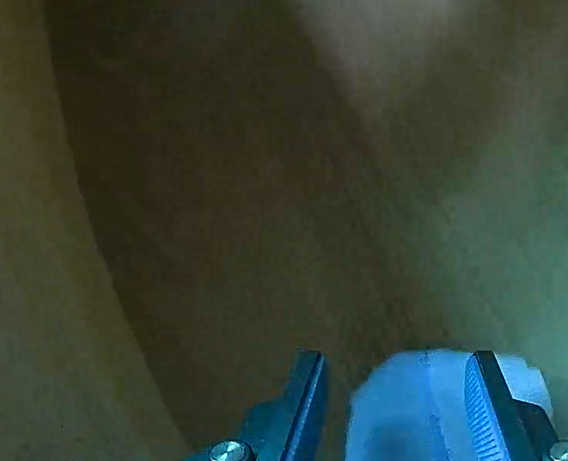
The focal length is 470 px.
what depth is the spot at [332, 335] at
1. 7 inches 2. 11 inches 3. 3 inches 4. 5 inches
1
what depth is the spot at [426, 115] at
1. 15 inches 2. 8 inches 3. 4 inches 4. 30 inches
2
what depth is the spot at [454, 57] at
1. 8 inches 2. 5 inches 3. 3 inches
1
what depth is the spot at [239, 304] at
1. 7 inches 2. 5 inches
1
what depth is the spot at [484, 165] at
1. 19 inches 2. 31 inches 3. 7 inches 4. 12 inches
3
